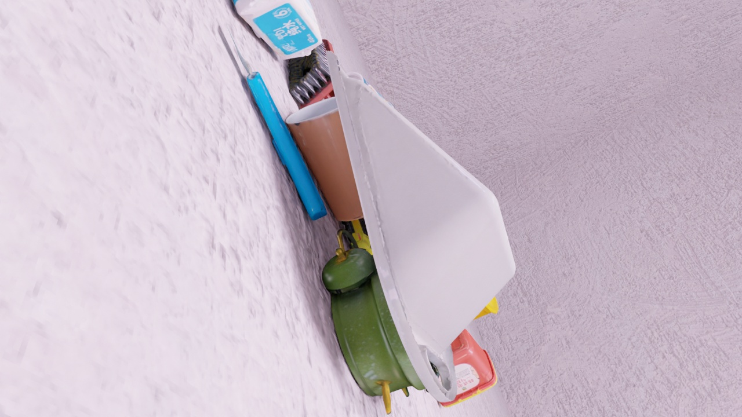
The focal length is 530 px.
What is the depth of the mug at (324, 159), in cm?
57.4
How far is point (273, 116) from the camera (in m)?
0.463
